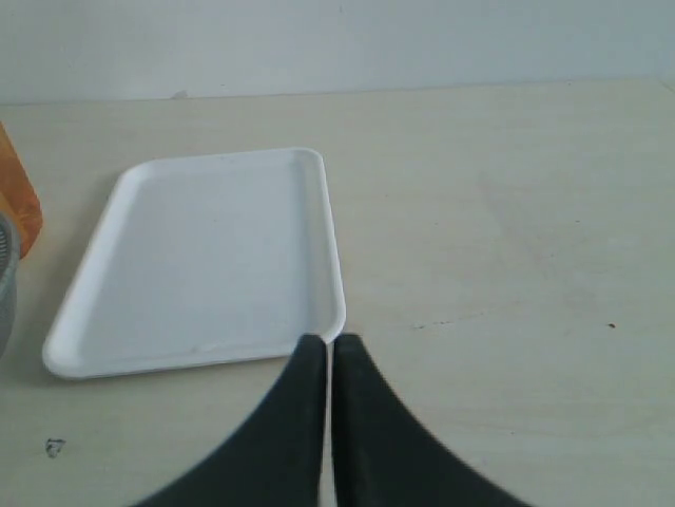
Looking at the gripper, is the orange soap bottle at pixel (19,202) off to its left or its right? Answer in a sentence.
Answer:
I'd say left.
How far sideways must you move the gripper to be aligned with the white tray at pixel (201,265)? Tell me briefly.
Answer:
Estimate: 3.9 inches to the left.
Robot, how far forward along the gripper's pointing direction is the white tray at pixel (201,265) from your fingertips? Tell me briefly.
Answer:
Approximately 10.6 inches.
How far does the arm still need to advance before the fingertips are even with the orange soap bottle at pixel (19,202)? Tell me briefly.
Answer:
Looks like 11.9 inches.
